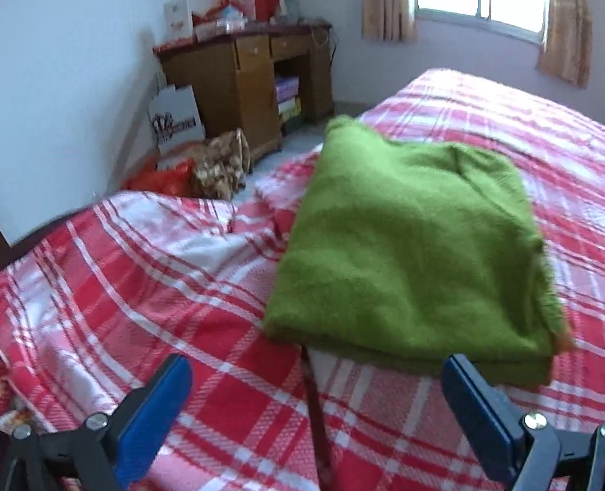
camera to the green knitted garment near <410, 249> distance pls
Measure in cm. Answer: 19.1 cm
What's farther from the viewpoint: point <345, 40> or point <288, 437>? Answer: Point <345, 40>
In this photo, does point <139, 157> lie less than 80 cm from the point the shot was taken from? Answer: No
